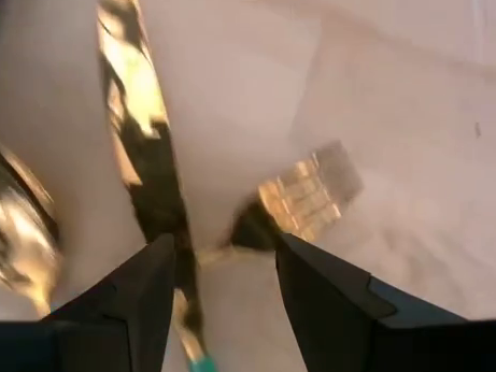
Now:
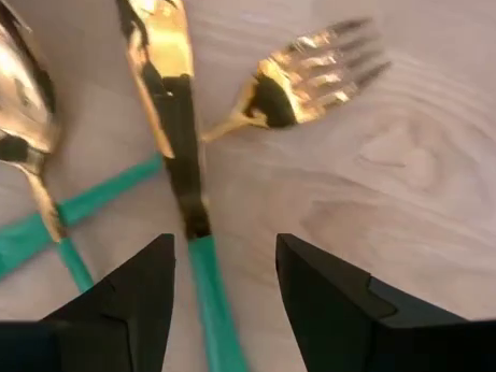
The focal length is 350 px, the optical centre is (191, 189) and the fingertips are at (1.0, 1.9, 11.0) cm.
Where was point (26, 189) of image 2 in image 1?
[32, 312]
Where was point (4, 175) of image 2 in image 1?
[11, 301]
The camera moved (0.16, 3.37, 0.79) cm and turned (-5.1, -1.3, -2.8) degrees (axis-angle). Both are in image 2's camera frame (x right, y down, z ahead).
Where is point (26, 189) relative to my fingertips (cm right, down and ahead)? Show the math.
Same point in image 1: (32, 312)
Lens distortion: small
Without the rotation = (32, 312) rotated by (5.1, 1.3, 2.8) degrees = (41, 270)
Shift in y = 270 − 189 = 81 px
Pixels from centre = 270 − 189 = 81 px
Depth = (focal length × move down − pixels from centre × move ahead) / shift = (350 × 3.37 − 81 × 0.79) / 81 = (1179.5 − 63.99) / 81 = 1115.51 / 81 = 13.8 cm
Right of the camera = (x − centre x) × depth / focal length = (26 − 191) × 13.8 / 350 = -6.5 cm
Down from the camera = (y − centre y) × depth / focal length = (189 − 189) × 13.8 / 350 = 0.0 cm
From the fingertips = (right, down, depth) − fingertips = (-6.5, 0.0, 13.8) − (1.0, 1.9, 11.0) = (-7.5, -1.9, 2.8) cm
Between the fingers? no
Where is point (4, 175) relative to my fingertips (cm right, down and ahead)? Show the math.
Same point in image 1: (11, 301)
Lens distortion: small
Without the rotation = (11, 301) rotated by (5.1, 1.3, 2.8) degrees = (21, 258)
Shift in y = 258 − 175 = 83 px
Pixels from centre = 258 − 189 = 69 px
Depth = (focal length × move down − pixels from centre × move ahead) / shift = (350 × 3.37 − 69 × 0.79) / 83 = (1179.5 − 54.51) / 83 = 1124.99 / 83 = 13.6 cm
Right of the camera = (x − centre x) × depth / focal length = (4 − 191) × 13.6 / 350 = -7.3 cm
Down from the camera = (y − centre y) × depth / focal length = (175 − 189) × 13.6 / 350 = -0.5 cm
From the fingertips = (right, down, depth) − fingertips = (-7.3, -0.5, 13.6) − (1.0, 1.9, 11.0) = (-8.3, -2.4, 2.6) cm
Between the fingers? no
